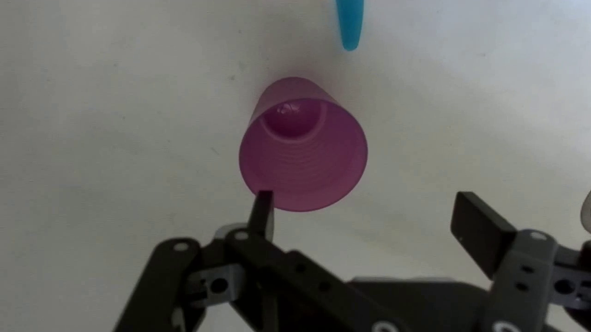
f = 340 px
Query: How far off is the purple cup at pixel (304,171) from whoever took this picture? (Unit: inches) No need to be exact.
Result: 10 in.
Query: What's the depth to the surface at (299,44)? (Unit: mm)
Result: 246 mm.
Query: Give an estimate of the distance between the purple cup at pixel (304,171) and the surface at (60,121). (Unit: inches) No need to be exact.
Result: 8 in.
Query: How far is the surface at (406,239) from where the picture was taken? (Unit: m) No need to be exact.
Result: 0.35 m.
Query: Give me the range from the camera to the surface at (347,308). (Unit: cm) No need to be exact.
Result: 7 cm.
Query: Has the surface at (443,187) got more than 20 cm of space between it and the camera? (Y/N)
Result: Y.
